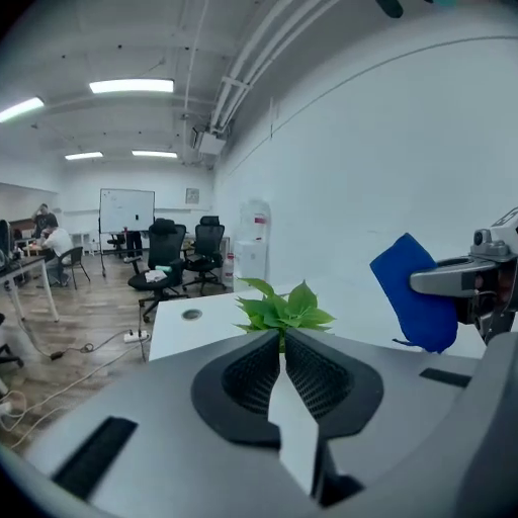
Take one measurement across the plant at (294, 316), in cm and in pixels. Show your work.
True size ≈ 14.1 cm
Edge pixels: (246, 313), (333, 319)
Size in pixels = √((333 - 246)² + (319 - 313)²) = 87 px
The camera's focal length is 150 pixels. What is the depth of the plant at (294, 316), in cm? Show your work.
Depth = focal length × true size / size in pixels = 150 × 14.1 / 87 = 24.3 cm
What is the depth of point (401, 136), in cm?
54.0
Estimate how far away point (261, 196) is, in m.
1.814
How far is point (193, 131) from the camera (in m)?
2.368
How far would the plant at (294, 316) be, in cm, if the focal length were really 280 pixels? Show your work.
Depth = focal length × true size / size in pixels = 280 × 14.1 / 87 = 45.4 cm
